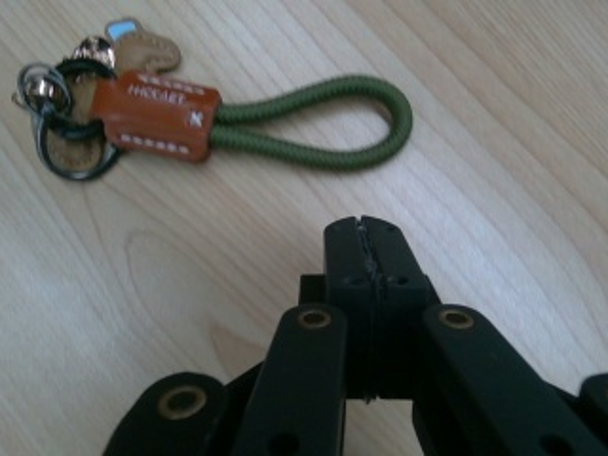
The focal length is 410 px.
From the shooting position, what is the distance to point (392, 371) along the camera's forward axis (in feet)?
0.25

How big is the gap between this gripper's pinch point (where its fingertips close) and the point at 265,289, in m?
0.04

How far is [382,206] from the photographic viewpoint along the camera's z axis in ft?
0.46

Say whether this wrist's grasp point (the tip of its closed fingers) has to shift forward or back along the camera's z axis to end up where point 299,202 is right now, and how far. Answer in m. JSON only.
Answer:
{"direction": "forward", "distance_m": 0.030}

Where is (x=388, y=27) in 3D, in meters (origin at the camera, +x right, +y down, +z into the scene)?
(0.030, -0.072, 0.146)

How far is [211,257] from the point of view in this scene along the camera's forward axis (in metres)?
0.14

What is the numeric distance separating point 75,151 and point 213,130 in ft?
0.17

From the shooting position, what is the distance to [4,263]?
0.15 metres

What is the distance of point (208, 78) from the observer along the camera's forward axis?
0.487 feet

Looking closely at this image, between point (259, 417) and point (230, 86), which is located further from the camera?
point (230, 86)

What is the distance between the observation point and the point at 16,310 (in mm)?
145

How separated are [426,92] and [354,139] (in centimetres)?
3.1

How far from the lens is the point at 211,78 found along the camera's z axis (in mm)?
148

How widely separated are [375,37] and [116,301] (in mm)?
129

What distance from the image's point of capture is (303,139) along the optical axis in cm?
14.4

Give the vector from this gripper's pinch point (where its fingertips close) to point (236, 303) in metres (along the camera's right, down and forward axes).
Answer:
(-0.037, 0.019, 0.028)

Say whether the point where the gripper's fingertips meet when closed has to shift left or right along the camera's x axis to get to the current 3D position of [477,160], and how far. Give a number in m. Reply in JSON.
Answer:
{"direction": "right", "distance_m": 0.046}

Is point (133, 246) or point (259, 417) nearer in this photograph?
point (259, 417)

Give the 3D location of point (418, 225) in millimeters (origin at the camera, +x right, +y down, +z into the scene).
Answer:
(39, -1, 139)

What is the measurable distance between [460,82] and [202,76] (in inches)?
3.60

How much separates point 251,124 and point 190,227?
4.1 centimetres

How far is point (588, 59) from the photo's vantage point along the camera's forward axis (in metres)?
0.14

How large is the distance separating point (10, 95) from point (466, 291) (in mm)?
175

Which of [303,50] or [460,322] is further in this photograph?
[303,50]

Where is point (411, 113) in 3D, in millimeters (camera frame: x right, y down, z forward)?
(36, -38, 135)
